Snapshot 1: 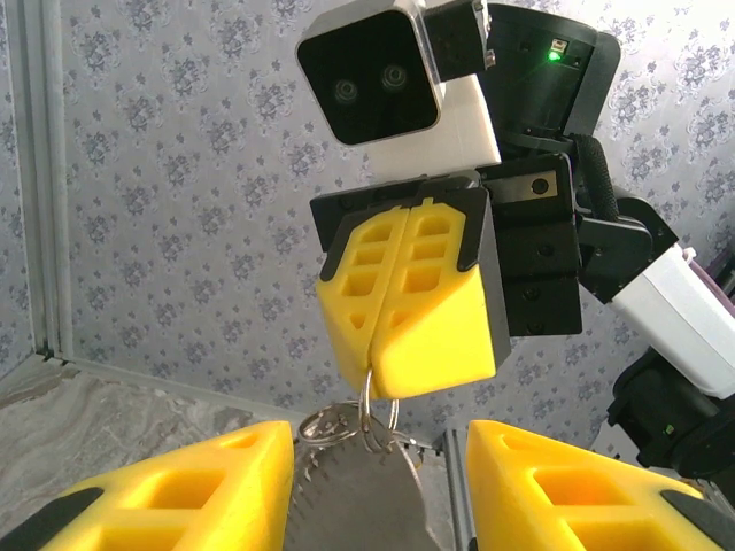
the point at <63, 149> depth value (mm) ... 643
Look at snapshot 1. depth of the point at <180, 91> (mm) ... 606
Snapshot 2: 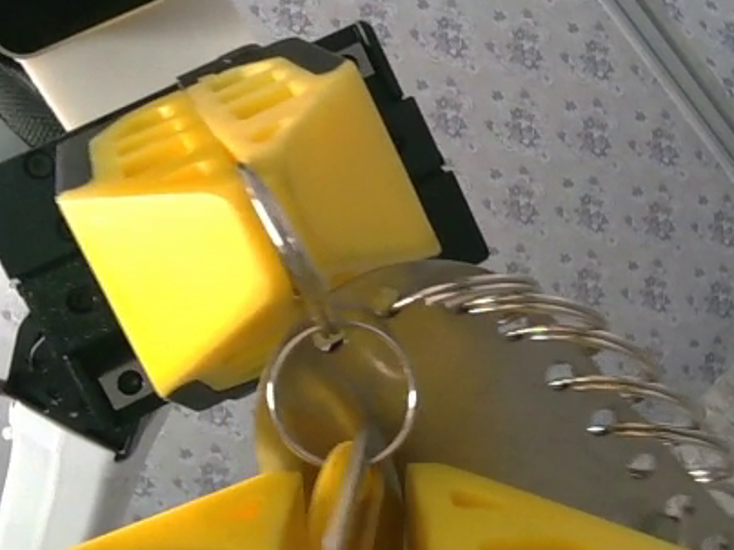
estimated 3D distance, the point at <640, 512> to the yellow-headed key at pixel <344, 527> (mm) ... 39
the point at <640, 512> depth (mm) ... 93
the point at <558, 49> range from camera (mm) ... 789
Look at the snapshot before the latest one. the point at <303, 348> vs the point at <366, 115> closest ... point at <366, 115>
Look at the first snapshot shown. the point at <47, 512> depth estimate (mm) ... 59
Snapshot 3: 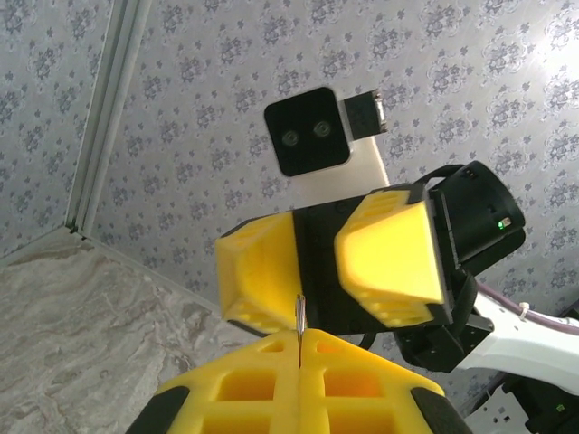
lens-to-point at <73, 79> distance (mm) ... 602
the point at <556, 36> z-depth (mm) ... 532
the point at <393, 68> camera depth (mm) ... 591
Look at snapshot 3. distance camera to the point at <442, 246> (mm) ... 166
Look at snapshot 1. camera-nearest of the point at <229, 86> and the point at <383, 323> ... point at <383, 323>
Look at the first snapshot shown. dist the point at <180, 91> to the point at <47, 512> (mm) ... 652
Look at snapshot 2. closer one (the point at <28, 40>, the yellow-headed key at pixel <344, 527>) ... yellow-headed key at pixel <344, 527>
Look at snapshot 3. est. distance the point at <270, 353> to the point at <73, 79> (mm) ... 697
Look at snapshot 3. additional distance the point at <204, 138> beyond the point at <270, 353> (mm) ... 625
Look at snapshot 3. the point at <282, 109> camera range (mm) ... 189
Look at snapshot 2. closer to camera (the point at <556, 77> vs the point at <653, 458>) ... point at <653, 458>
